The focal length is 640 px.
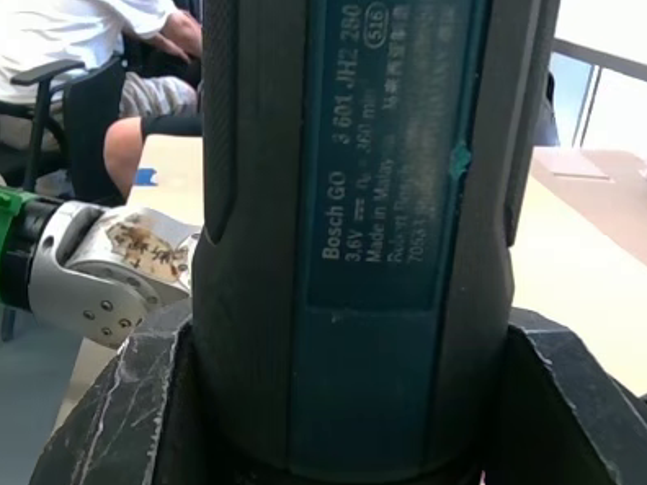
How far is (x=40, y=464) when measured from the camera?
0.060m

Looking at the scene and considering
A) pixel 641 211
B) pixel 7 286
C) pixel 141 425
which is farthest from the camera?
pixel 641 211

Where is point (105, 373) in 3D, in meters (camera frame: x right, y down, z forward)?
(-0.024, 0.014, 0.070)

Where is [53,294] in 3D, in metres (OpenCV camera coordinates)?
(-0.121, 0.023, 0.281)

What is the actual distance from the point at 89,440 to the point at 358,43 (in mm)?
45

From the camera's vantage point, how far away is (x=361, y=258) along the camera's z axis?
0.062 metres

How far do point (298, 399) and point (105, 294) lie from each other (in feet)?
0.759

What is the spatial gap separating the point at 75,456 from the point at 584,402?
0.049m

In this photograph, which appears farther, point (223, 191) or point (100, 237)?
point (100, 237)

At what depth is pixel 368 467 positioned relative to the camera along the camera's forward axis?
0.070 m

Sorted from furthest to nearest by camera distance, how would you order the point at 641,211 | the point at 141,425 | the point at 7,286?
the point at 641,211, the point at 7,286, the point at 141,425

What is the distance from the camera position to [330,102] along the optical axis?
58 mm

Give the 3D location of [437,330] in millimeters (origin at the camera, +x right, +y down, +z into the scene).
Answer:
(11, 9, 66)

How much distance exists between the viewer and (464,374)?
70 millimetres

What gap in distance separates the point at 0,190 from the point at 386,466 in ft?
0.899

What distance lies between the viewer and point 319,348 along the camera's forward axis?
6.5 centimetres

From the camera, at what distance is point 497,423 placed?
78 millimetres

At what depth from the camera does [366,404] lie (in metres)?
0.067

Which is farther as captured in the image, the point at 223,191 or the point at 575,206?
the point at 575,206

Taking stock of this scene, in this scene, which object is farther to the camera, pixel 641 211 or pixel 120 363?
pixel 641 211

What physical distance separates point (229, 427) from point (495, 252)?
0.115 ft

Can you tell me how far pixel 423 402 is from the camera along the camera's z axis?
0.226 ft
